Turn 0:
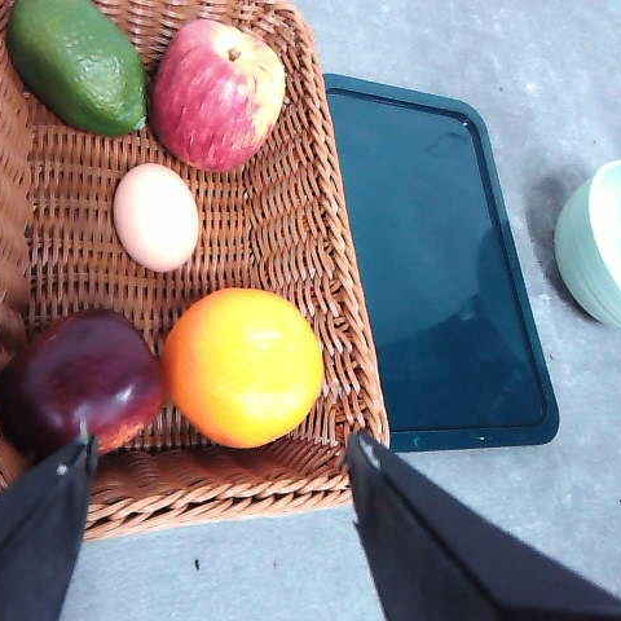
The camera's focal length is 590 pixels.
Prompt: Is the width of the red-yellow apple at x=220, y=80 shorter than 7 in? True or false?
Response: true

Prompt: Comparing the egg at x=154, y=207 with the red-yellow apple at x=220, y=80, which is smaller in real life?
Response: egg

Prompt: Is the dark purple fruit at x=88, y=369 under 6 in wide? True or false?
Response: true

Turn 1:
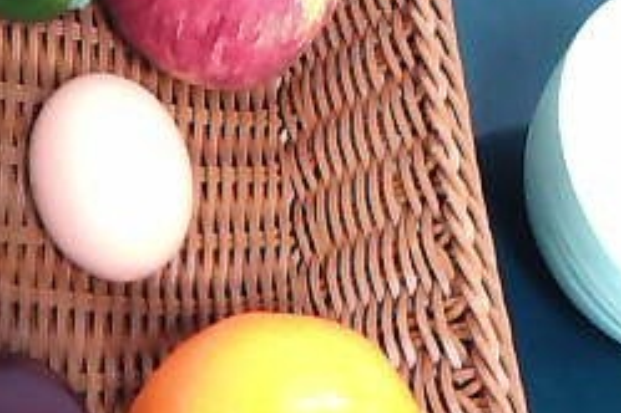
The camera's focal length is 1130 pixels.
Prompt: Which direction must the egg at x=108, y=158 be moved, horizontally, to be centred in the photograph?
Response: right

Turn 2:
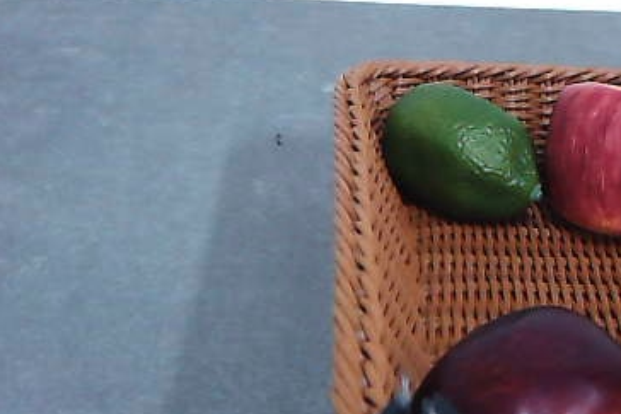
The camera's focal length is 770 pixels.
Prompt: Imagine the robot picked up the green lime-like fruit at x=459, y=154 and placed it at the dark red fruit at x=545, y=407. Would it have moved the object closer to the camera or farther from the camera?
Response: closer

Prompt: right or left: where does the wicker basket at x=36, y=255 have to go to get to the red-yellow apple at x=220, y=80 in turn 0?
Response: right

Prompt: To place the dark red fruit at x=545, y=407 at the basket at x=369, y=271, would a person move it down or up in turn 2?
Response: up

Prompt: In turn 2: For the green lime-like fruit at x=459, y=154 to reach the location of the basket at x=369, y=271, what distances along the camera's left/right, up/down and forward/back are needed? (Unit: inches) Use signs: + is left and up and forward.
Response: [1.3, -1.9, -4.1]

